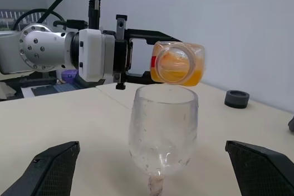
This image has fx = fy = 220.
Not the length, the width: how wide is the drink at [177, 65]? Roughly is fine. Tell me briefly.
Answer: From the image, the width of the drink at [177, 65] is estimated at 2 inches.
